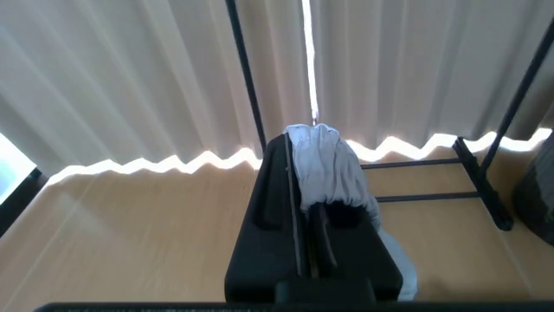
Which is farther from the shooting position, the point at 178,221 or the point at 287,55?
the point at 178,221

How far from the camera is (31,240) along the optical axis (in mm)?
1215

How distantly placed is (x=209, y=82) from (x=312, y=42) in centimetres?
38.7

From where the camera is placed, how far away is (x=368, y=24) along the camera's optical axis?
0.83 m

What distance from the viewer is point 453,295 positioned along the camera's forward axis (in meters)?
0.79

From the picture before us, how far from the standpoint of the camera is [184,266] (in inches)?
39.48

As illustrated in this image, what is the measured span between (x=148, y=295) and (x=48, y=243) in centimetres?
59.6

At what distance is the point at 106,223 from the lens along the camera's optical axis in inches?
47.39

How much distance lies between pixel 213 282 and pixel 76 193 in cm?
89.2

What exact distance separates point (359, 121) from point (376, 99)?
12.5 cm

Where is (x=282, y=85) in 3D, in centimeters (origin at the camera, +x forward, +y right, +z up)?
(102.2, 2.8, 25.7)

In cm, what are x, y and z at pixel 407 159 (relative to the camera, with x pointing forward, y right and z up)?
(113.9, 53.5, -1.0)

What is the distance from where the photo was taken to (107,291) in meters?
0.99

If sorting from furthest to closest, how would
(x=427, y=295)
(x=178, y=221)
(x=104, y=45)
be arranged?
(x=178, y=221), (x=104, y=45), (x=427, y=295)

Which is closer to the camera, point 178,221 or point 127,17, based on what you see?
point 127,17

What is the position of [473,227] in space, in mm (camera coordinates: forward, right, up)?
(905, 643, -229)

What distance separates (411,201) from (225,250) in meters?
0.69

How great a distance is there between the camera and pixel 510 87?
944 mm

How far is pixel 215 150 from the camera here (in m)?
1.25

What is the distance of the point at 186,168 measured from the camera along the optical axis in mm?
1322

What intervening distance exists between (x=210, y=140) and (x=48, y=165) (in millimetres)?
881

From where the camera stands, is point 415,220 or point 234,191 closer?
point 415,220

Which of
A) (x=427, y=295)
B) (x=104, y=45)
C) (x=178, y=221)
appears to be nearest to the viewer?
(x=427, y=295)
